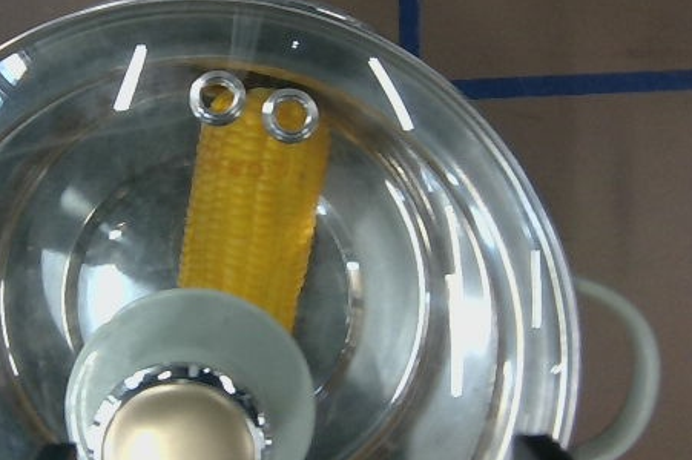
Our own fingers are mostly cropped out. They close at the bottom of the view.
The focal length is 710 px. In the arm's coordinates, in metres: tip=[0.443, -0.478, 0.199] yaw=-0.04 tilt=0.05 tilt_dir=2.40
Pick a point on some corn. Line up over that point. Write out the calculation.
Corn: pixel (255, 183)
Going straight down, the gripper lands at: (287, 411)
Offset right in the image ≈ -0.008 m
Offset up in the image ≈ 0.056 m
Image right, in the arm's axes = (cos(yaw), sin(yaw)) = (cos(-0.04), sin(-0.04)) = (0.999, -0.040)
Image up, in the arm's axes = (-sin(yaw), cos(yaw)) = (0.040, 0.999)
Move = offset right × image right + offset up × image up = -0.008 × (0.999, -0.040) + 0.056 × (0.040, 0.999) = (-0.006, 0.056) m
Target = tip + move = (0.443, -0.478) + (-0.006, 0.056) = (0.437, -0.422) m
Distance to move = √((-0.006)² + 0.056²) = 0.056 m
Already lined up (within 0.02 m)? 0.056 ≥ 0.02, so no
